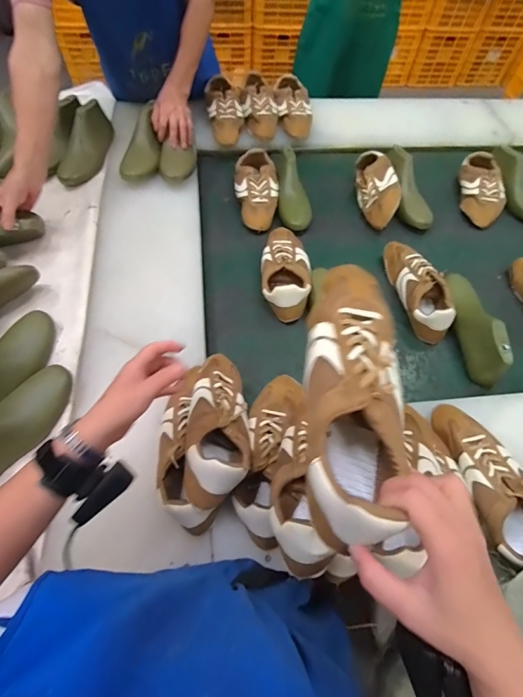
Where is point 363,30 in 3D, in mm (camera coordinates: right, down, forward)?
(410, -1283, 1428)

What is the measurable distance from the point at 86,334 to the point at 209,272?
30.1cm

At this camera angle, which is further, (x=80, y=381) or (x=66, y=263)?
(x=66, y=263)

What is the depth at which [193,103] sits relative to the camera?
3.623 ft

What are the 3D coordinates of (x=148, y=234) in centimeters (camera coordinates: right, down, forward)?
(-26.6, -26.9, 83.8)

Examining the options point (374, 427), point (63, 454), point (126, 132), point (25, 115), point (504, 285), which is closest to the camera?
point (374, 427)

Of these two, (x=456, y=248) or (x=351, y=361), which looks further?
(x=456, y=248)

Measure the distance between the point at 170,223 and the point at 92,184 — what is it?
0.772 feet

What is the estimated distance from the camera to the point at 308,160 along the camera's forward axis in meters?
1.102

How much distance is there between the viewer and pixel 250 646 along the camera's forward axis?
25.2 centimetres

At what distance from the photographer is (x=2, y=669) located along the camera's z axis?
6.97 inches

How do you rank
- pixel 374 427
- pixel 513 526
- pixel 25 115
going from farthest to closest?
pixel 25 115, pixel 513 526, pixel 374 427

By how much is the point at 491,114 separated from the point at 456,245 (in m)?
0.641

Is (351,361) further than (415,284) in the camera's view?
No

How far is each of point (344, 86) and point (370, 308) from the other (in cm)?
170.6

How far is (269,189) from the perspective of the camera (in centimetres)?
94.2

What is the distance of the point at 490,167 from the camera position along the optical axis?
1013 mm

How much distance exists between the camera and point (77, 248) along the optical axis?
804mm

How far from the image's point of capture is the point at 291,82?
110.7cm

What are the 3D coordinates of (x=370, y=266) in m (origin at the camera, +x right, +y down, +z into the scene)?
(0.276, -0.206, 0.894)

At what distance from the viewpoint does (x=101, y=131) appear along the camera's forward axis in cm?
96.9

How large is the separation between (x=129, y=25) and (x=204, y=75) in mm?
269

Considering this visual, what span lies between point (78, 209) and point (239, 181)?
41.3 centimetres
